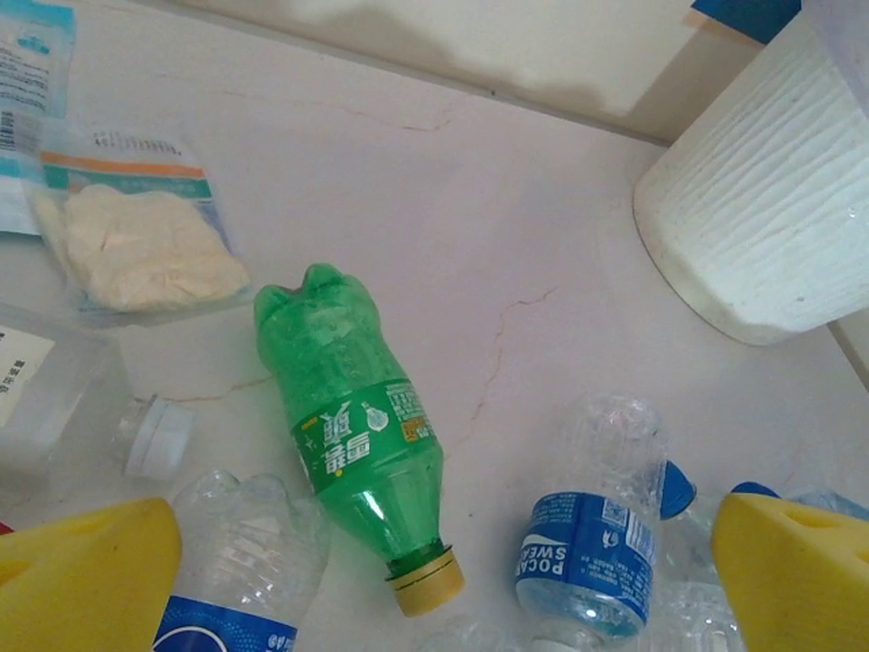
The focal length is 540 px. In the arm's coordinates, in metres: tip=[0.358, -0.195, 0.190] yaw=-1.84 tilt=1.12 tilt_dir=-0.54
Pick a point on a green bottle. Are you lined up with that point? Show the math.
Green bottle: pixel (356, 421)
Going straight down, the gripper lands at: (280, 605)
Offset right in the image ≈ 0.019 m
Offset up in the image ≈ 0.070 m
Image right, in the arm's axes = (cos(yaw), sin(yaw)) = (cos(-1.84), sin(-1.84)) = (-0.266, -0.964)
Image up, in the arm's axes = (-sin(yaw), cos(yaw)) = (0.964, -0.266)
Move = offset right × image right + offset up × image up = 0.019 × (-0.266, -0.964) + 0.070 × (0.964, -0.266) = (0.062, -0.037) m
Target = tip + move = (0.358, -0.195) + (0.062, -0.037) = (0.420, -0.232) m
Length of the move = √(0.062² + (-0.037)²) = 0.072 m
Lined up (within 0.02 m)? 0.072 ≥ 0.02, so no
